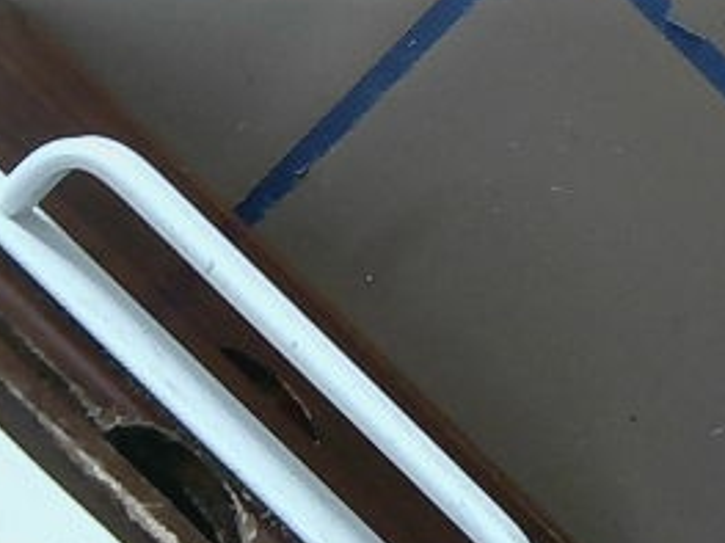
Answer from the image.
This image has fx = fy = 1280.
Which is nearer to the camera, would you say: the spot at [649, 337] or the spot at [39, 425]?
Answer: spot at [39, 425]
Check whether the distance from the camera to the spot at [657, 108] exceeds 90 centimetres.
Answer: No
camera to the spot at [423, 390] distance pls
(in cm)
Answer: 47.0
Estimate depth: the spot at [254, 453]. (in cm)
Answer: 31.5
Tell me how far it is between the spot at [657, 108] and the spot at [329, 130]. (in cm)
Answer: 11.7
Estimate the camera's range to the spot at [701, 130]. (in cm)
Answer: 43.5
What is the distance between the camera and the spot at [329, 130] (cm)?
Answer: 46.1
